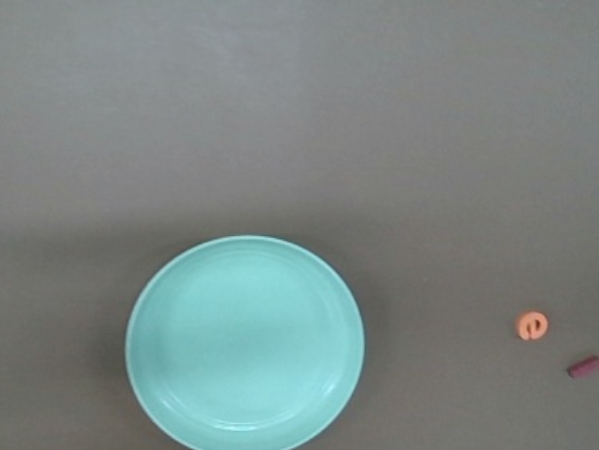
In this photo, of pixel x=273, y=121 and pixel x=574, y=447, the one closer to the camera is pixel x=273, y=121.
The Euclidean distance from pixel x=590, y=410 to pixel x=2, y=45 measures 23.7 inches.
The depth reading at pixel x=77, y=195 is 19.3 inches.
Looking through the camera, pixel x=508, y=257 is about 22.2 inches away.
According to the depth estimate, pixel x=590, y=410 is 23.7 inches from the camera.
